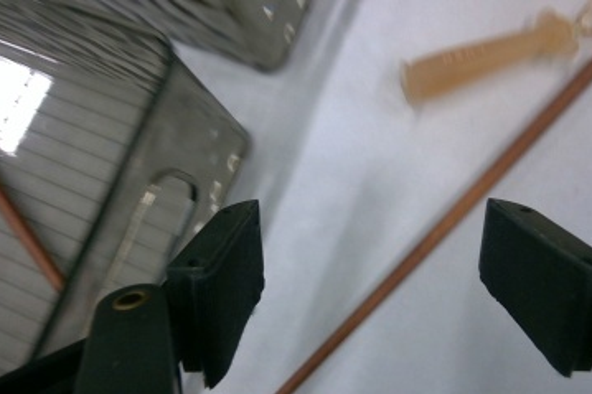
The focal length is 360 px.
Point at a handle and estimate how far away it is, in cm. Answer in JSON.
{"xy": [449, 70], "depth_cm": 17.2}
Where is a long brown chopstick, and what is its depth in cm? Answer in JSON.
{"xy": [586, 75], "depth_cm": 16.9}
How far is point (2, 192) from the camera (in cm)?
17.9
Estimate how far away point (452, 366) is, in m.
0.155
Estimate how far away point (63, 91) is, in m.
0.186
